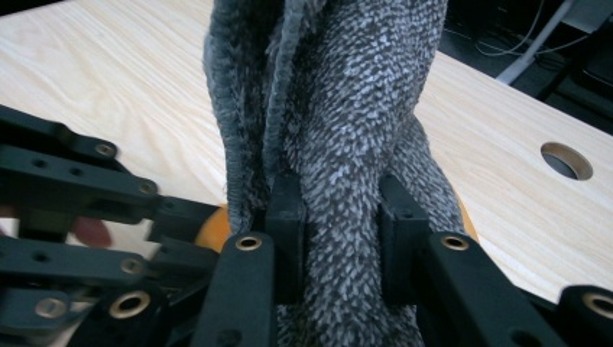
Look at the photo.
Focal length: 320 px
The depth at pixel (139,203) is 11.0 centimetres.
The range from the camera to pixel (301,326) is 7.4 centimetres.
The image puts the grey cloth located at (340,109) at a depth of 7.9 centimetres.
